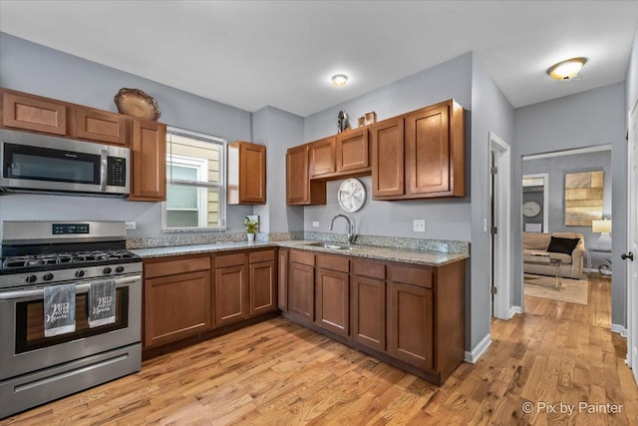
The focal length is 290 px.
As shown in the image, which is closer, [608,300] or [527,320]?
[527,320]

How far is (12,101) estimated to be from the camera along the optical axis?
2.26 m

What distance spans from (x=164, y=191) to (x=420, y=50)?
2.84 metres

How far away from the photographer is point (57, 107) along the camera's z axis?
2441 mm

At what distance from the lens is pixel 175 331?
2.73 metres

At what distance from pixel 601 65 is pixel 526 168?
5014 mm

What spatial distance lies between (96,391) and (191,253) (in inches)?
47.7

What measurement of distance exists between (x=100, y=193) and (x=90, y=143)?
443 mm

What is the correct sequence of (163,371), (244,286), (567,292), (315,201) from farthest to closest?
(567,292)
(315,201)
(244,286)
(163,371)

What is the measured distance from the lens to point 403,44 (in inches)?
99.3

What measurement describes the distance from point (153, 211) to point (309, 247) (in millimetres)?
1770

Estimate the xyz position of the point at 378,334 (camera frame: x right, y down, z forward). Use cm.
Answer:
(52, 106, 252)

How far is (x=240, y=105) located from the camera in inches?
154

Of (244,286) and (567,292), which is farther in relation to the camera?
(567,292)

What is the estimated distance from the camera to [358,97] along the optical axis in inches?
141

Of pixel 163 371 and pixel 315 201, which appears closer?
pixel 163 371

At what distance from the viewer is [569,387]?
7.06 feet

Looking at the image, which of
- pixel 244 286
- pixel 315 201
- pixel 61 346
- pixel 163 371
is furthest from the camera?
pixel 315 201

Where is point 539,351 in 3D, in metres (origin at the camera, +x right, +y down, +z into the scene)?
(2.07, 1.30, 2.72)

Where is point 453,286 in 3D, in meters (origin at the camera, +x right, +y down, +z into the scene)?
(1.11, 0.61, 2.40)

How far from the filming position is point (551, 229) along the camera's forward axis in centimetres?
671

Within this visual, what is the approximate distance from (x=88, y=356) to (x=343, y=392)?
6.25 feet

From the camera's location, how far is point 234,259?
10.4ft
